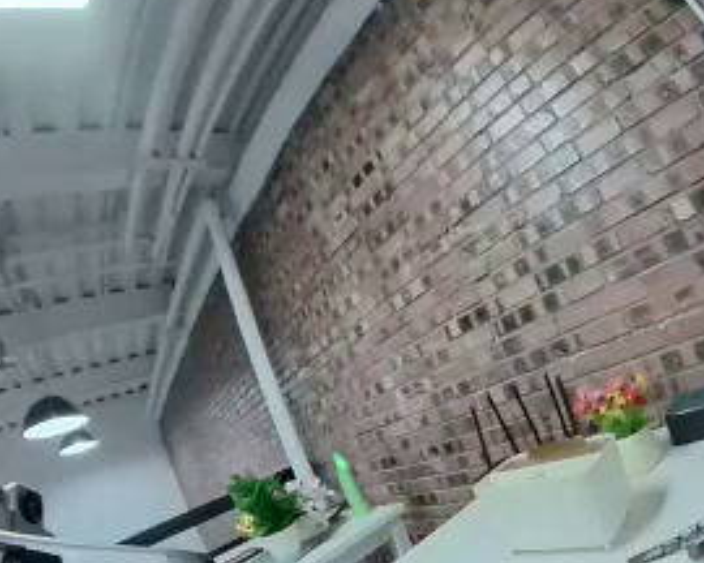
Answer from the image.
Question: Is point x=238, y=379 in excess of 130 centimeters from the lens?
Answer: Yes.

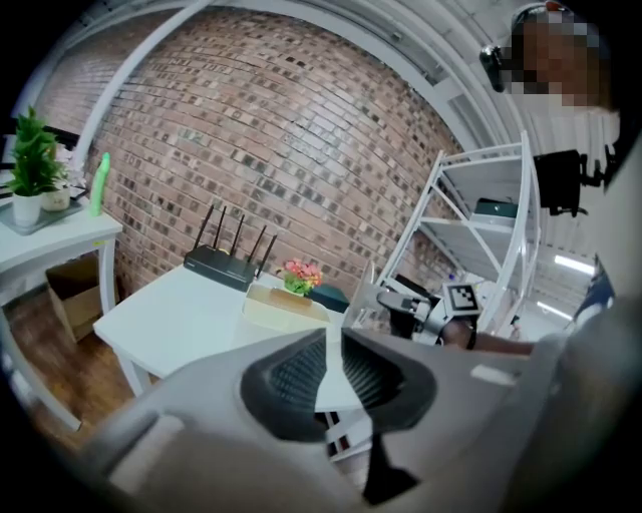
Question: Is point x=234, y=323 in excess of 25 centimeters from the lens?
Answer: Yes.

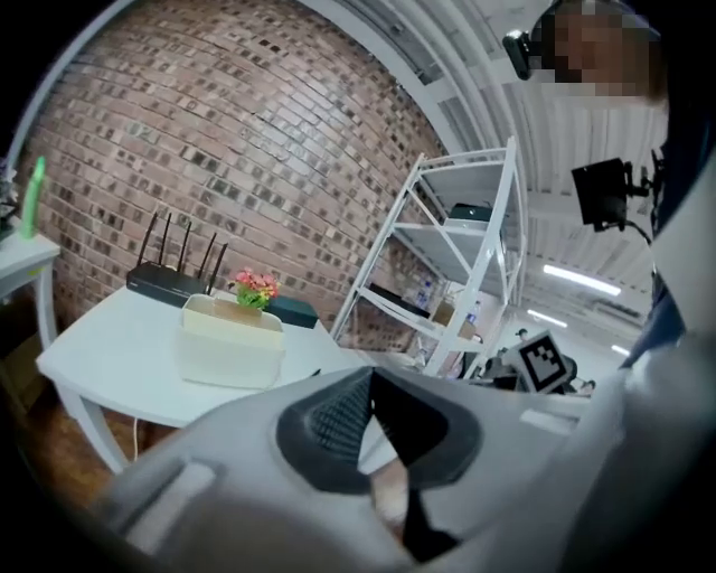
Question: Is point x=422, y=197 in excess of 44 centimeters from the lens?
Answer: Yes.

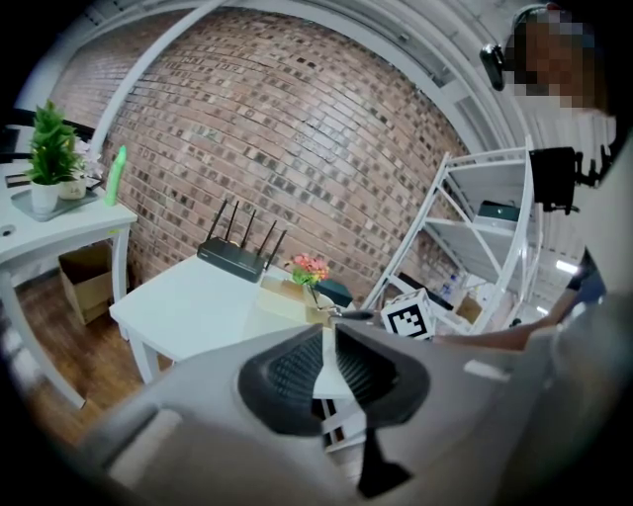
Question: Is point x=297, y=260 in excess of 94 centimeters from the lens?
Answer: No.

